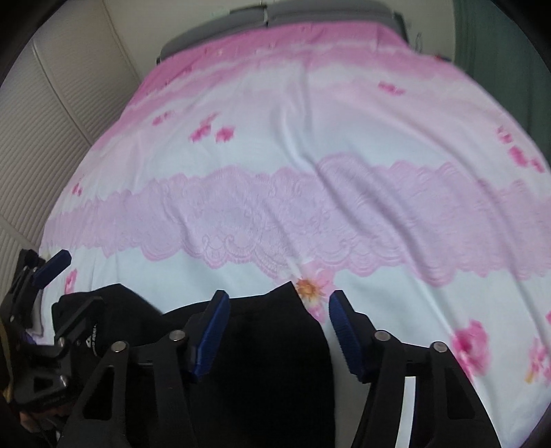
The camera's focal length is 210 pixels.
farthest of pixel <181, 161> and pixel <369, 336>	pixel <181, 161>
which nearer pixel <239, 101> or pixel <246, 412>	pixel <246, 412>
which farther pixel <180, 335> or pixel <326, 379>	pixel <326, 379>
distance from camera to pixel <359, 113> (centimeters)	26
